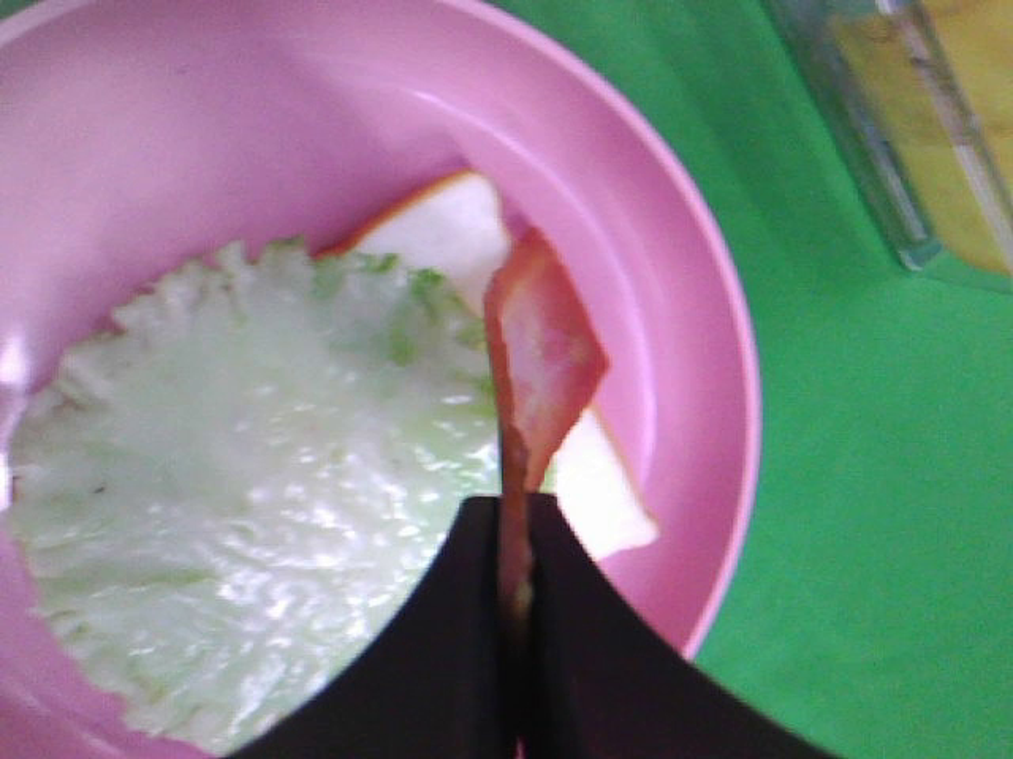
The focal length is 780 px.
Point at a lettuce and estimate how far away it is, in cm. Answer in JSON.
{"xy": [254, 475], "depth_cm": 16.6}
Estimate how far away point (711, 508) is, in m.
0.209
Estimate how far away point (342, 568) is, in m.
0.176
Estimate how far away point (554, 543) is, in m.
0.099
